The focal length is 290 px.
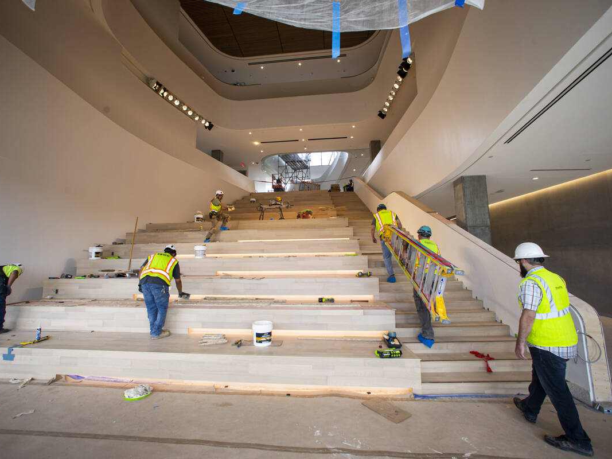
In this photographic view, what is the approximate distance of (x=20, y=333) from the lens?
412 centimetres

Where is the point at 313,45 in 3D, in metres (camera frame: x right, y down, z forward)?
(0.33, -8.56, 13.40)

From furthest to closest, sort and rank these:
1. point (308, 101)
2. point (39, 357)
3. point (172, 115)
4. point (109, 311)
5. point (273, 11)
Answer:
point (308, 101)
point (172, 115)
point (109, 311)
point (39, 357)
point (273, 11)

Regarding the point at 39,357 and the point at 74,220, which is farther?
the point at 74,220

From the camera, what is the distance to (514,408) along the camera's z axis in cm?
286

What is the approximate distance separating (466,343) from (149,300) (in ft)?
13.6

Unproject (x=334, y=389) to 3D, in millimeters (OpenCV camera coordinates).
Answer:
(310, 1745, 3170)

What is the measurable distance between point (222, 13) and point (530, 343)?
13953 millimetres

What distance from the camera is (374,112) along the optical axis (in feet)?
41.1

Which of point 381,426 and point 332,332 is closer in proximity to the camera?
point 381,426

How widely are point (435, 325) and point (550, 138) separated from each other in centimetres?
316

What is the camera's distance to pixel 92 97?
660 cm

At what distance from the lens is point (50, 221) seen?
5.37m

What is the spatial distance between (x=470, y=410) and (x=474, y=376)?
21.0 inches

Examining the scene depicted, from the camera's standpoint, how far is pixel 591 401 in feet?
9.61

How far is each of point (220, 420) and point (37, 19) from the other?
7.69 meters

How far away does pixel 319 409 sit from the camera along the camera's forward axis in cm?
279

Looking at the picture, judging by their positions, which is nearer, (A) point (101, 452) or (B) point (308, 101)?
(A) point (101, 452)

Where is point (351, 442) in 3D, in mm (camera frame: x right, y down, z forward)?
(360, 1698, 2321)

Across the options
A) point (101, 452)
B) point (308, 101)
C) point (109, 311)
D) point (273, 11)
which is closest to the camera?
point (101, 452)

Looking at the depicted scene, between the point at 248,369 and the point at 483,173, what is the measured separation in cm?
572

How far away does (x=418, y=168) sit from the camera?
7315mm

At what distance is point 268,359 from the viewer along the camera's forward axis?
10.5 feet
